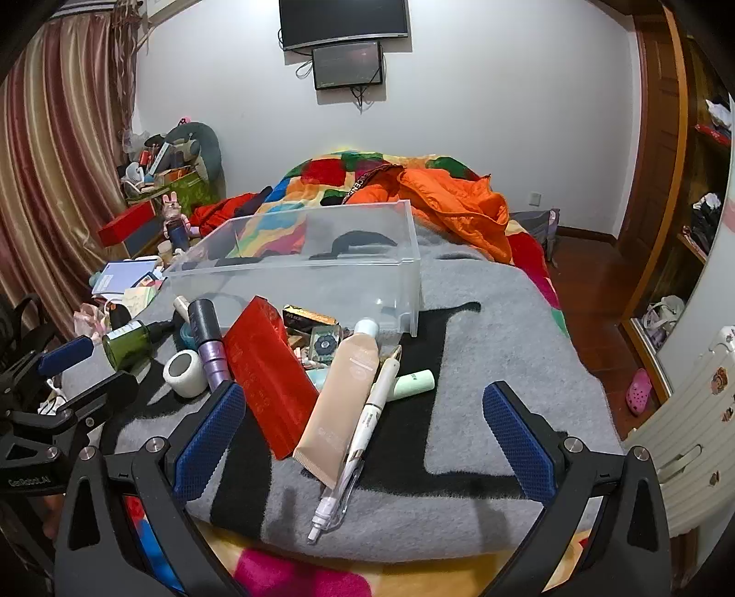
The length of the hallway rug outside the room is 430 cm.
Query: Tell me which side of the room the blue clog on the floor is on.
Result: The clog on the floor is pink, not blue, and it is on the right side of the room.
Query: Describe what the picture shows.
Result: A gripper with blue pads reaches towards a bed covered with a grey and black blanket, where a clear plastic box sits behind a pile of tubes, bottles, a pen and a red packet.
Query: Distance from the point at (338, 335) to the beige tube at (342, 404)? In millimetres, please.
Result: Approximately 77 mm.
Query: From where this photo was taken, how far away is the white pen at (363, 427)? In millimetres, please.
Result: Approximately 161 mm.
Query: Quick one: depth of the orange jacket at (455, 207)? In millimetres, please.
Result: Approximately 515 mm.
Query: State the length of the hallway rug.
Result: The hallway rug is 430 cm long.
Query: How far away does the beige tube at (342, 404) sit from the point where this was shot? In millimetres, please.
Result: Approximately 165 mm.
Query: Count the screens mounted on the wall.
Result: There are two screens mounted on the wall.
